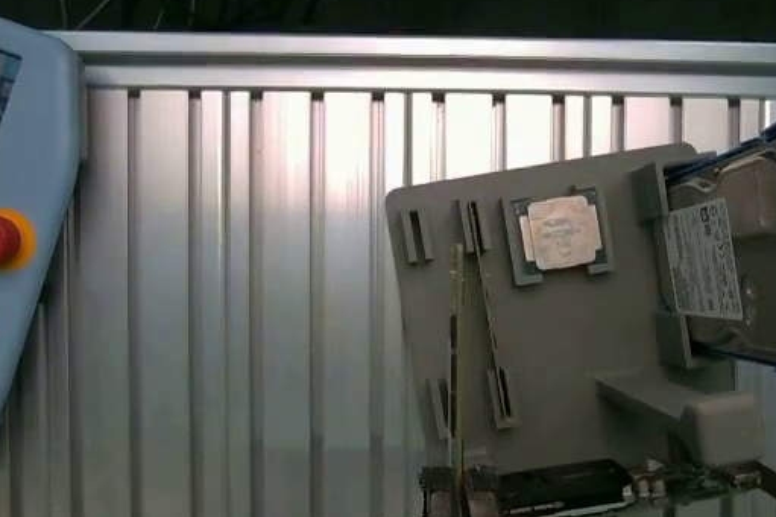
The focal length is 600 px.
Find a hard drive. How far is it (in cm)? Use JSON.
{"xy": [761, 279], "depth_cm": 27.8}
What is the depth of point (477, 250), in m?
0.364
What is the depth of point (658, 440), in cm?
39.4
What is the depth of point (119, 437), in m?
0.390
